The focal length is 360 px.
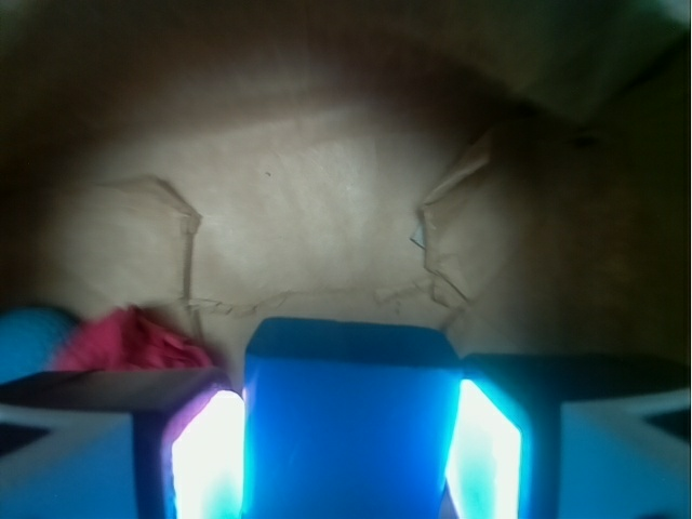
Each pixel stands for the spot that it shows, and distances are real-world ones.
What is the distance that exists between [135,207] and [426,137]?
0.390 ft

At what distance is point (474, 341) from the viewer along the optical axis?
15.0 centimetres

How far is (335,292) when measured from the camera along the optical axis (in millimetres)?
145

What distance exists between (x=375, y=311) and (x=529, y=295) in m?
0.067

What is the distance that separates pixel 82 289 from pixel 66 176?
4.6cm

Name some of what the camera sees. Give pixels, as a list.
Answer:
- blue block [348,417]

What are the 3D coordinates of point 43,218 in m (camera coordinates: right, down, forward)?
(-0.117, -0.019, 0.139)

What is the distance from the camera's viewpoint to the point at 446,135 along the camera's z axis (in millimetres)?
138

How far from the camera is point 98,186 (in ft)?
0.460

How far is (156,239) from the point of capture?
5.58 inches

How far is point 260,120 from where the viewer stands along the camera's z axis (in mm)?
132

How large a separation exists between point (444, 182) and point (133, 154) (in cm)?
12.3

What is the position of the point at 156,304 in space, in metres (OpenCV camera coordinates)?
(-0.071, 0.016, 0.144)

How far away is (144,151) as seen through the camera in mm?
134

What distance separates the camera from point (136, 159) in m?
0.134
